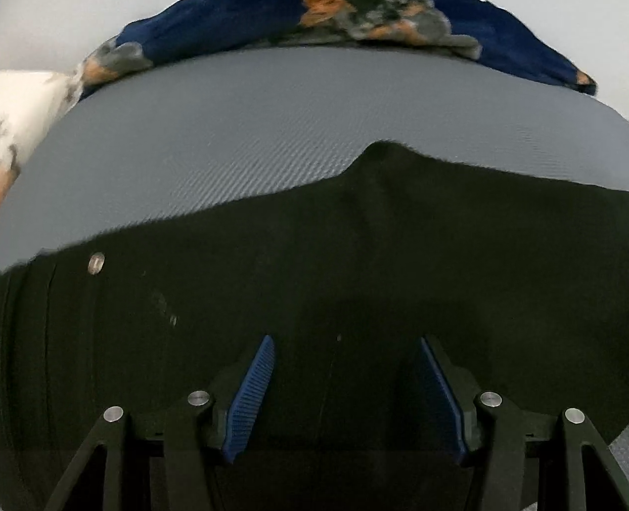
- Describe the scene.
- A dark garment or piece of fabric lies spread over a grey textured surface, with a small shiny metal stud near its left side. Behind it is a bunched blue cloth with orange and green flowers, and part of a pale fabric shows at the left edge. Two black gripper fingers with blue ribbed pads reach in from the bottom.
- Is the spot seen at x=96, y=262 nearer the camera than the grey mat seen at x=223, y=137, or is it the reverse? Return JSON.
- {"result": "spot seen at x=96, y=262"}
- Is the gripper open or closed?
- The gripper is open.
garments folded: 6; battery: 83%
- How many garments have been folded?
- 6 garments
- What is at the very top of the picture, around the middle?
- A patterned floral cloth
